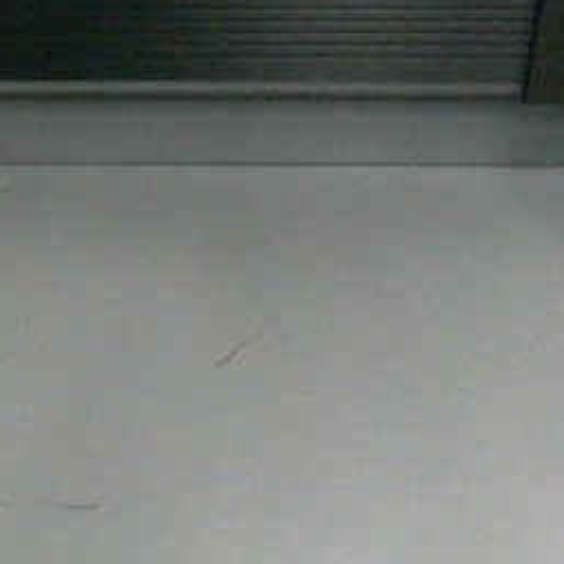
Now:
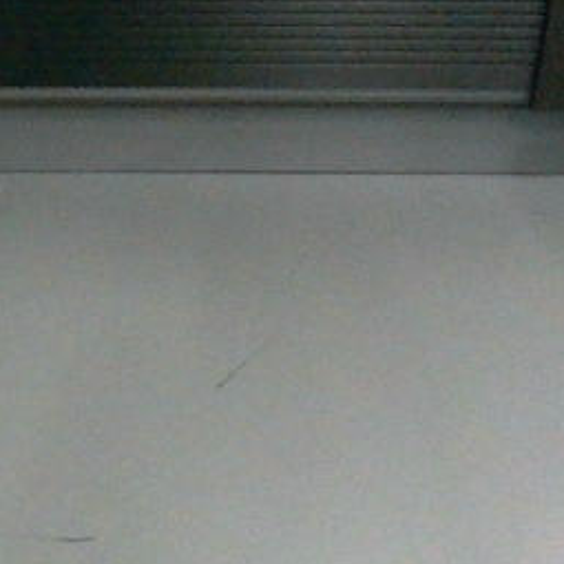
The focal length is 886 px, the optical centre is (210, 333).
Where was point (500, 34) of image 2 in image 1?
[495, 28]
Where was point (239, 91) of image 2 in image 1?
[238, 85]
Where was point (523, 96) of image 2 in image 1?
[516, 89]
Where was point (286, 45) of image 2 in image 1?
[284, 40]
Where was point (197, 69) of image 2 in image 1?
[197, 64]
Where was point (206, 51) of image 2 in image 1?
[206, 46]
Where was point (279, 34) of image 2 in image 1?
[277, 29]
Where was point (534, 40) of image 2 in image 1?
[527, 35]
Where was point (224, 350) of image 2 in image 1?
[223, 336]
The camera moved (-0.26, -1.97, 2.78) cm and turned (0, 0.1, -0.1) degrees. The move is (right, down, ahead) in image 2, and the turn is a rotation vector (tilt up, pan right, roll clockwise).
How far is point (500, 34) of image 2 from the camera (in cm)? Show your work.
Match in image 1: (495, 28)
Lens distortion: small
Corrected for the turn = (495, 28) rotated by (0, -0.1, 0.1) degrees = (494, 29)
Shift in x = 494 − 500 = -6 px, too small to triangulate
Depth ≈ 157.5 cm
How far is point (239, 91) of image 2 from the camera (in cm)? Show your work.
Match in image 1: (238, 85)
Lens distortion: small
Corrected for the turn = (238, 85) rotated by (0, -0.1, 0.1) degrees = (237, 85)
Shift in y = 85 − 91 = -6 px, too small to triangulate
Depth ≈ 164.2 cm
